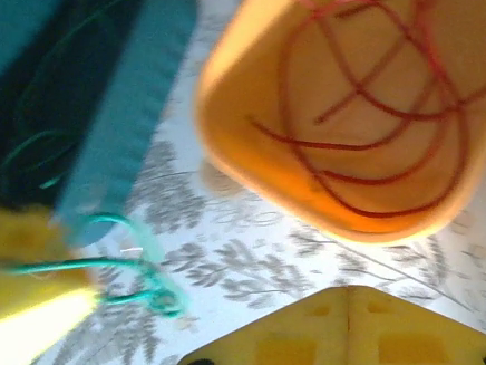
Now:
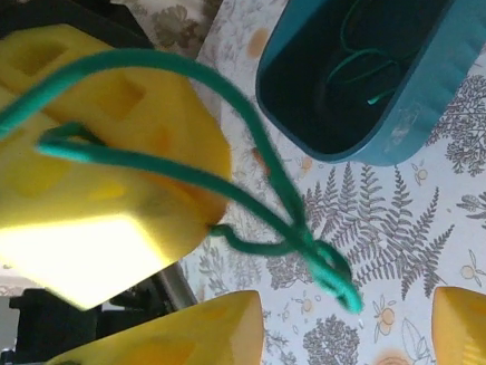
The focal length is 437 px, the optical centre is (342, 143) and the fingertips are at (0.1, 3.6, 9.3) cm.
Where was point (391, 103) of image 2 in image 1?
[66, 181]
